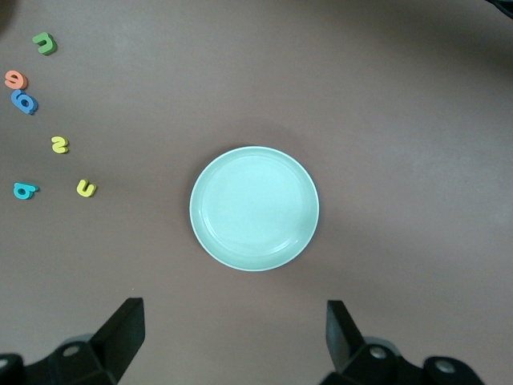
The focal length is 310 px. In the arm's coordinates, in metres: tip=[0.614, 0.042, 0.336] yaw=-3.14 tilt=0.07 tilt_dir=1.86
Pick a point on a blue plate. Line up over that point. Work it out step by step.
Blue plate: pixel (253, 208)
Where the gripper would land: (245, 193)
Gap right in the image ≈ 0.013 m
Gap up in the image ≈ -0.024 m
Image right, in the arm's axes = (cos(yaw), sin(yaw)) = (cos(-3.14), sin(-3.14)) = (-1.000, -0.002)
Image up, in the arm's axes = (-sin(yaw), cos(yaw)) = (0.002, -1.000)
Move = gap right × image right + gap up × image up = 0.013 × (-1.000, -0.002) + (-0.024) × (0.002, -1.000) = (-0.013, 0.024) m
New position = tip + move = (0.614, 0.042) + (-0.013, 0.024) = (0.601, 0.066) m
Length of the move = √((-0.013)² + 0.024²) = 0.027 m
Already lined up (within 0.02 m)? 0.027 ≥ 0.02, so no
